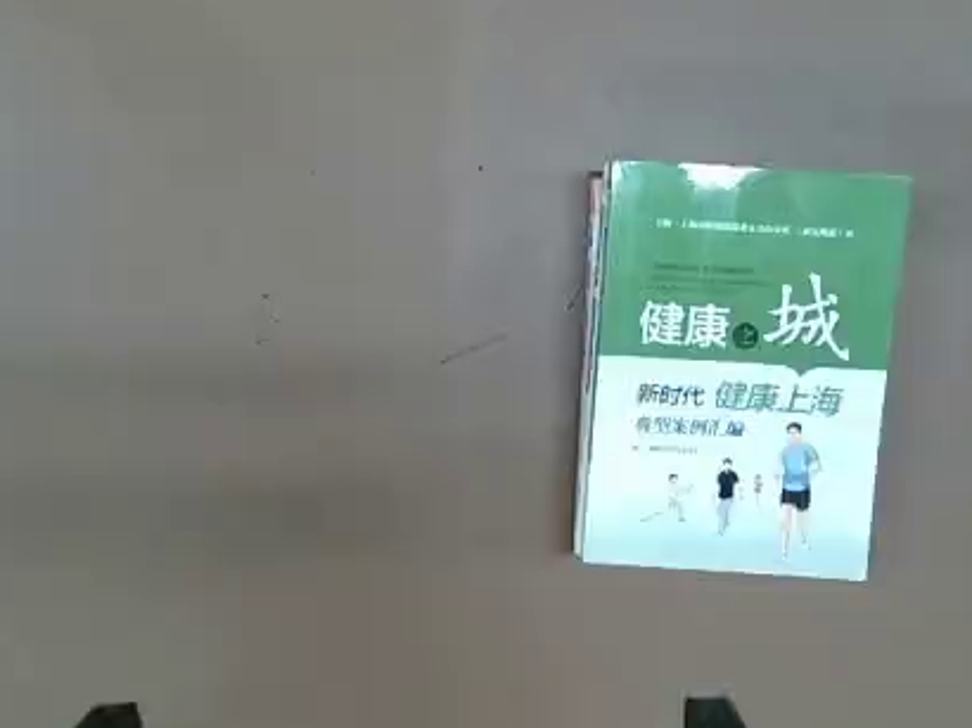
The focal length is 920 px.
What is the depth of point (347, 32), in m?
0.558
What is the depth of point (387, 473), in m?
0.590
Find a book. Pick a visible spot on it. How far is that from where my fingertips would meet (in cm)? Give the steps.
Where the fingertips would meet: pixel (422, 705), depth ≈ 15.6 cm
Book: pixel (740, 283), depth ≈ 53.4 cm
Ahead = object depth - fingertip depth = 53.4 - 15.6 = 37.8 cm
Right of the fingertips ≈ 16.5 cm
Down from the fingertips ≈ -11.3 cm
Total distance = √(ahead² + right² + down²) = √(37.8² + 16.5² + (-11.3)²) = 42.8 cm
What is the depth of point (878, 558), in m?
0.596
